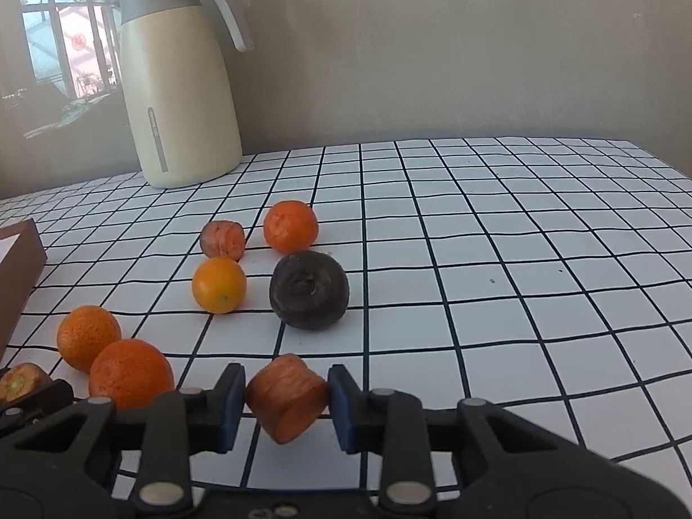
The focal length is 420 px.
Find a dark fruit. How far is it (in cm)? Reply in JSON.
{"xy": [308, 287], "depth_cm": 22.1}
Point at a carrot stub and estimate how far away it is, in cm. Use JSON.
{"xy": [286, 394], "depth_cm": 12.3}
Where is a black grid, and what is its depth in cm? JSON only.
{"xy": [570, 282], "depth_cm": 22.3}
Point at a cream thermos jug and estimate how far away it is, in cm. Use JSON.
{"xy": [176, 86], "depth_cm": 43.0}
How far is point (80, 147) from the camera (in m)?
0.630
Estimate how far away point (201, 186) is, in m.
0.482
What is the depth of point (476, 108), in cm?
50.6
